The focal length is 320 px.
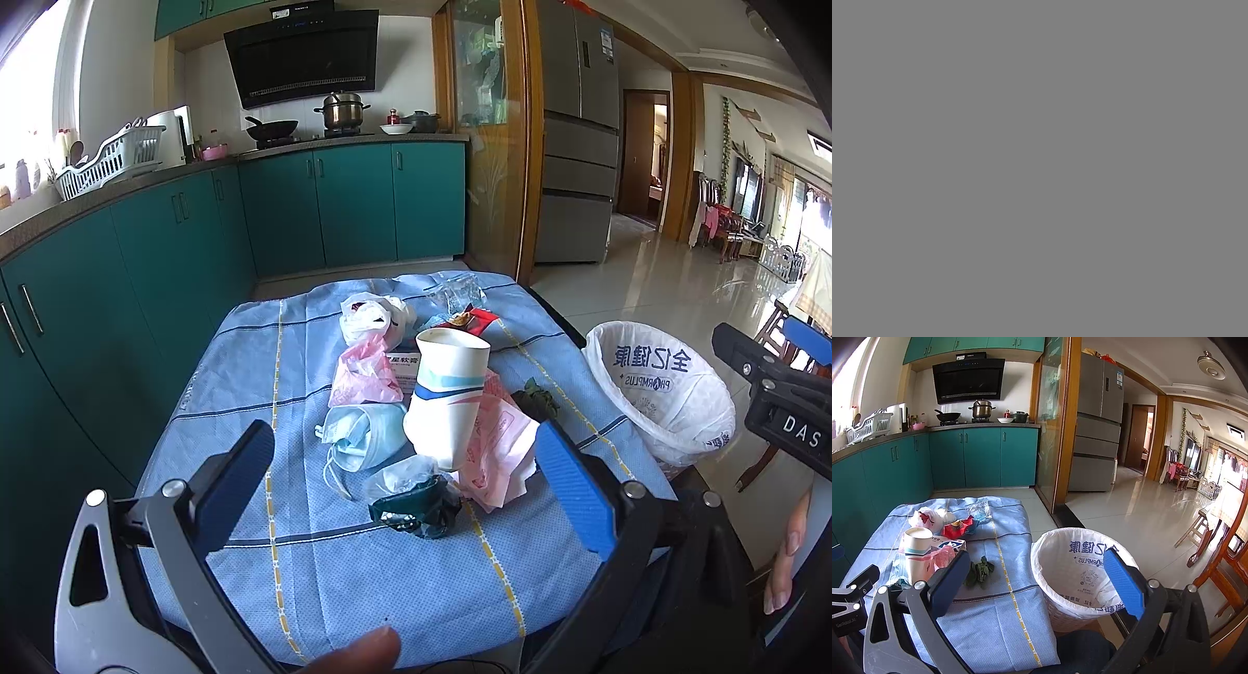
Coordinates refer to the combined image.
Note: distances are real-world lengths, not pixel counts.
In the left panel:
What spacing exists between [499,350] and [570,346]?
0.106 metres

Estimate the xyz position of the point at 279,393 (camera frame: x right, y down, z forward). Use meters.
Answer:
(-0.143, 0.069, 0.343)

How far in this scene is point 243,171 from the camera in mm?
1405

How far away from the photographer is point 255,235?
160.9 centimetres

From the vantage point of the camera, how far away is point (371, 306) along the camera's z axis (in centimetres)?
30.8

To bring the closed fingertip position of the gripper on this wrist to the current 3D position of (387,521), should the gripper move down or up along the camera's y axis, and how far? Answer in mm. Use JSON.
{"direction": "down", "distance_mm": 95}

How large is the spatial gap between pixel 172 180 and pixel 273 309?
78.1 cm

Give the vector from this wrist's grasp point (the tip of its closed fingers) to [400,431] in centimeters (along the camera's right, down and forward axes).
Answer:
(-0.3, 4.9, 13.5)

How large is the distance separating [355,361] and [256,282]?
168.4cm

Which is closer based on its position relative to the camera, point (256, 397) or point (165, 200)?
point (256, 397)

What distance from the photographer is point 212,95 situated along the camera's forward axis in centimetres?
141.7

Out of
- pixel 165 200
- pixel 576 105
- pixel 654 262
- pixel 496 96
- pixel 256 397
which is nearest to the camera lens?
pixel 256 397

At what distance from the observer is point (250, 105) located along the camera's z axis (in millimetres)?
1526

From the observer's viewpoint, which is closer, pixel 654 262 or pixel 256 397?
pixel 256 397

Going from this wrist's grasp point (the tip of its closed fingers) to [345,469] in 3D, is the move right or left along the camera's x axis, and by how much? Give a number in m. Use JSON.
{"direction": "left", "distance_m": 0.049}

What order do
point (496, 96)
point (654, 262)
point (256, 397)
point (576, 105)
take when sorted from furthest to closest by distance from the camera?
point (654, 262) → point (576, 105) → point (496, 96) → point (256, 397)

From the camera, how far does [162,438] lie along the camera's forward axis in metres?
0.280

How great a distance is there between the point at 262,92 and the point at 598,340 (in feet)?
7.433

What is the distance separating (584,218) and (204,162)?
2.127 metres

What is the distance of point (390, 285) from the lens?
55.6 cm

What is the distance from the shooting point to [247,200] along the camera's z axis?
58.72 inches

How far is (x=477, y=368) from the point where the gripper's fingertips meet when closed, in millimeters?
95

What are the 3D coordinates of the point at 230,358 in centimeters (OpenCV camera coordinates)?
(-24.0, 3.5, 39.7)

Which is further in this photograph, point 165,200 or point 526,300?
point 165,200

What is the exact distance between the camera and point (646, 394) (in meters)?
0.460

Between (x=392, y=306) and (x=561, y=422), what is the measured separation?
22.4 centimetres

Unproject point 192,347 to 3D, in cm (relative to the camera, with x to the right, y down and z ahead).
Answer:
(-70.8, 4.6, 90.7)
